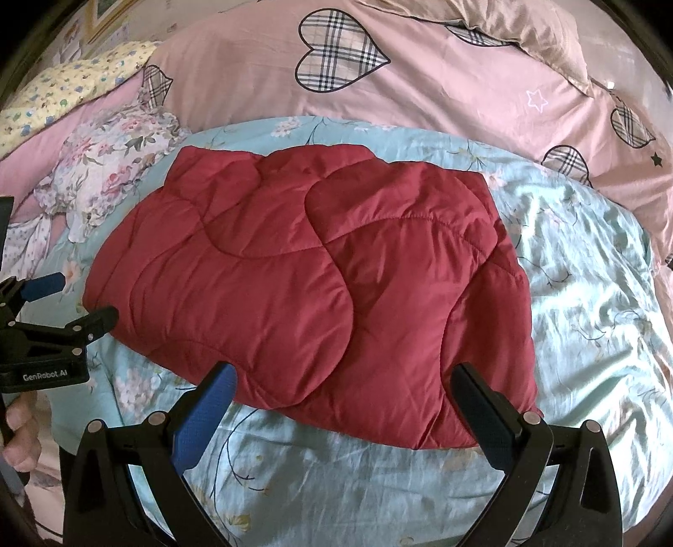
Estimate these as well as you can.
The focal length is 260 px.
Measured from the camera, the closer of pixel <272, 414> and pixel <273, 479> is pixel <273, 479>.
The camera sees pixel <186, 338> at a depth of 17 cm.
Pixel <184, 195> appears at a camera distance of 26 cm.
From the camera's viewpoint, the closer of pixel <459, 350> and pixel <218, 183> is pixel <459, 350>.
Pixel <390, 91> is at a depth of 42 cm.
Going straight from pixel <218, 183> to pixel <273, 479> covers 32 cm.
